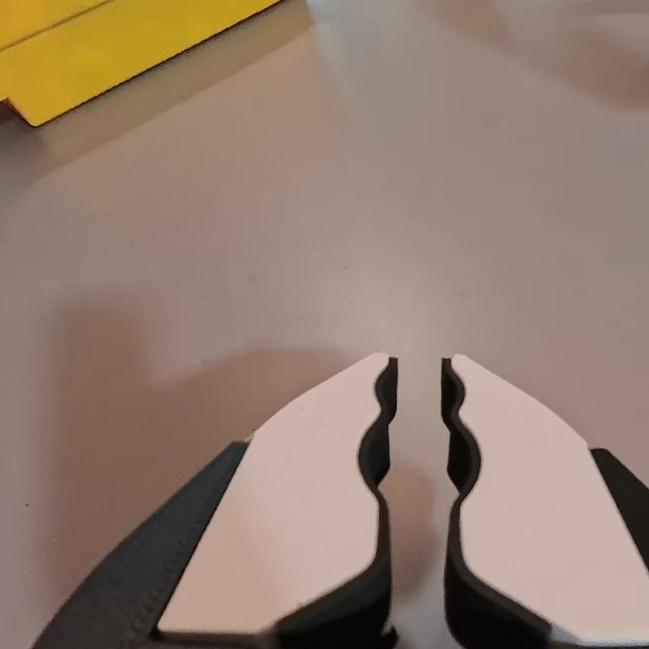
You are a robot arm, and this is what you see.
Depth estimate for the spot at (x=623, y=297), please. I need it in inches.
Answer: Close to 8.1 in.
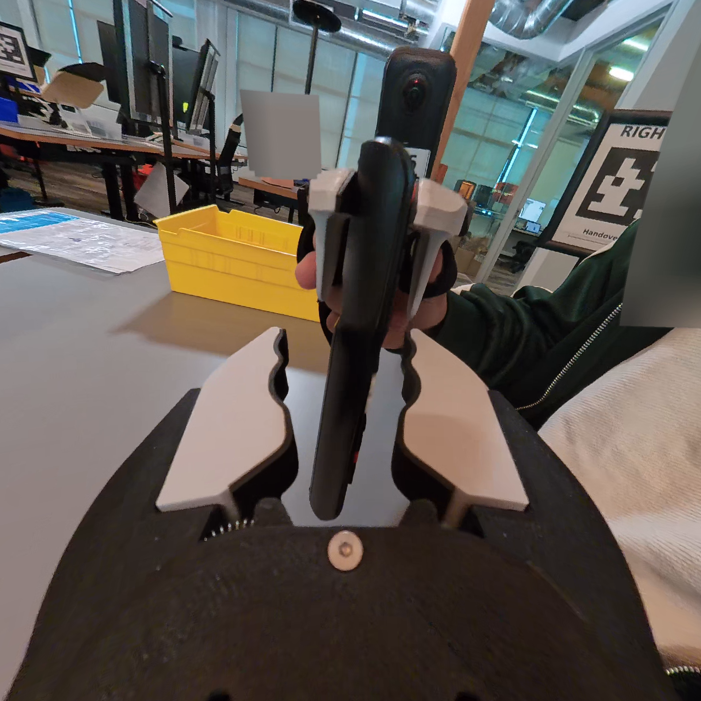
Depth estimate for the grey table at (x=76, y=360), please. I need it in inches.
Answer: Close to 11.5 in.
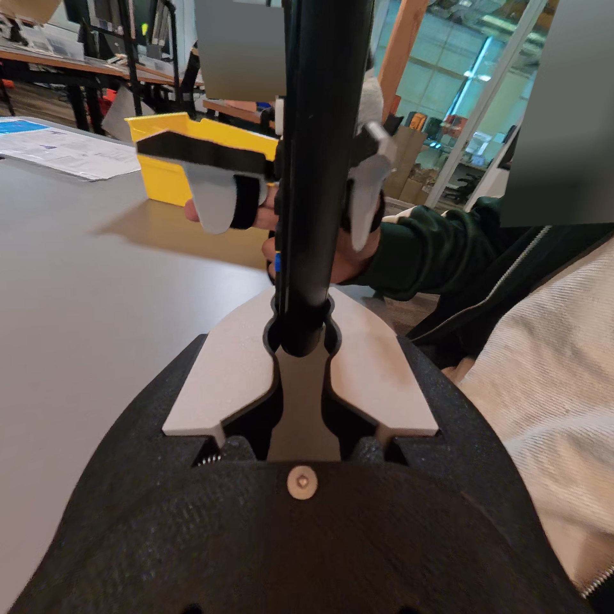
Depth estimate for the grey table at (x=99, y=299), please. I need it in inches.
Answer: Close to 9.0 in.
